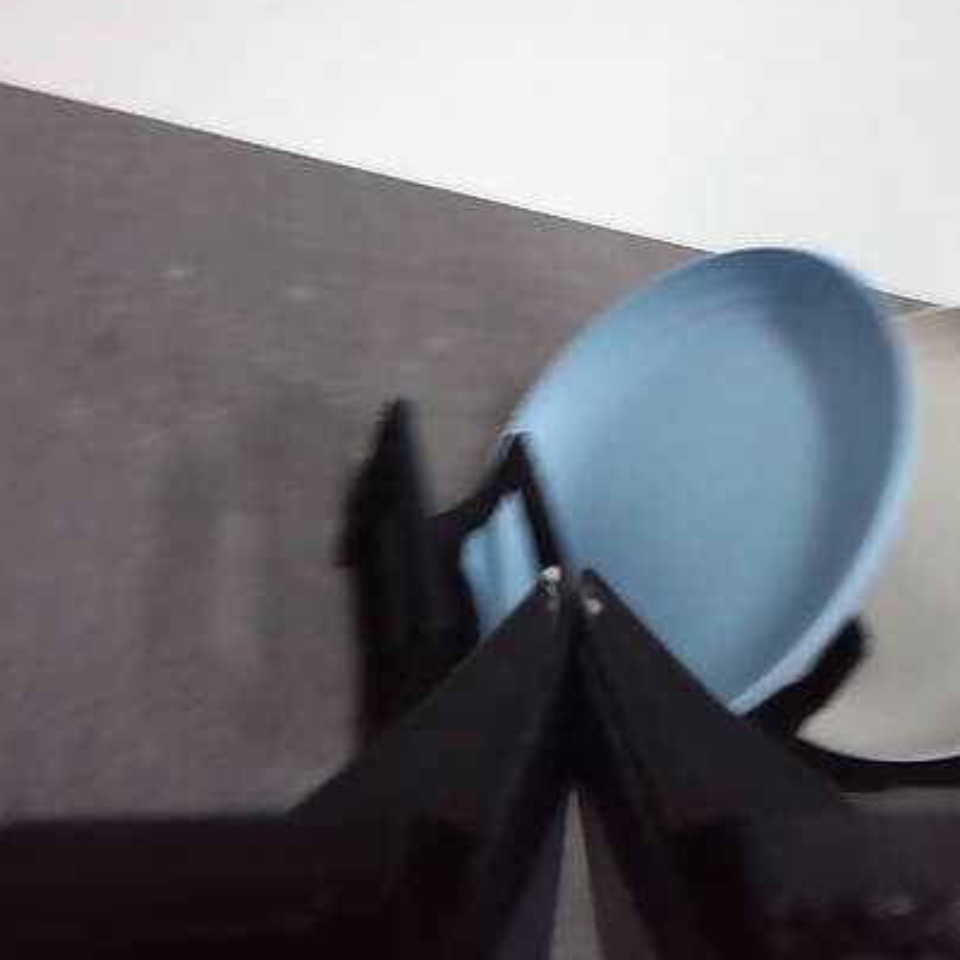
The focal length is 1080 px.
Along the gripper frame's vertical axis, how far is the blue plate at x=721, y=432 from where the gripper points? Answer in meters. down: 0.096
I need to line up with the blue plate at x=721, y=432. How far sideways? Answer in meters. right: 0.060
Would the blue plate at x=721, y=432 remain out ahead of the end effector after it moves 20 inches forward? no
